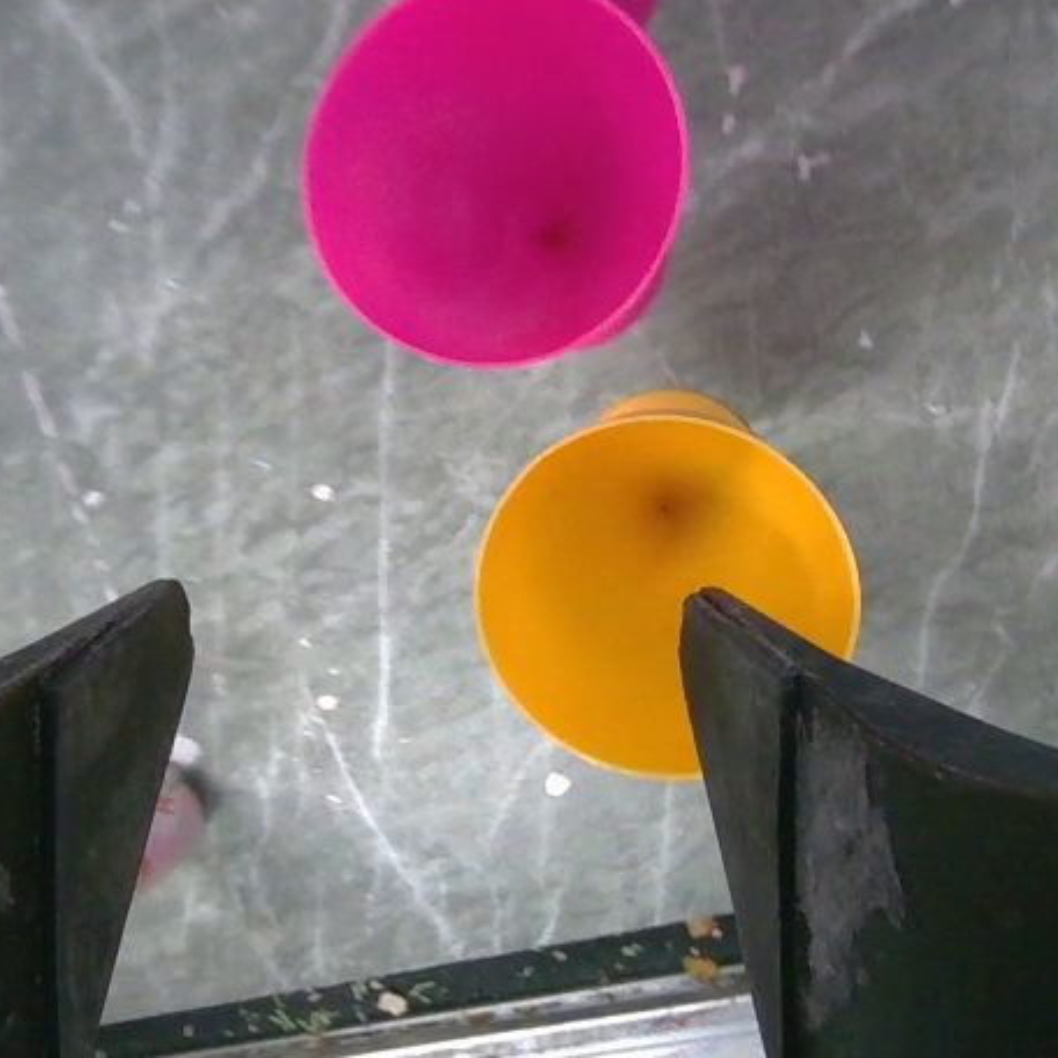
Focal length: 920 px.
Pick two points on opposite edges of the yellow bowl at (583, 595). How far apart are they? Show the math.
Real size ≈ 8.1 cm
Opposite edges: (515, 697), (799, 472)
Size in the image = √((799 − 515)² + (697 − 472)²) = 362 px
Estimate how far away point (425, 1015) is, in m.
0.432
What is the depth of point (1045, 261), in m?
0.318
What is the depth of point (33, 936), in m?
0.094
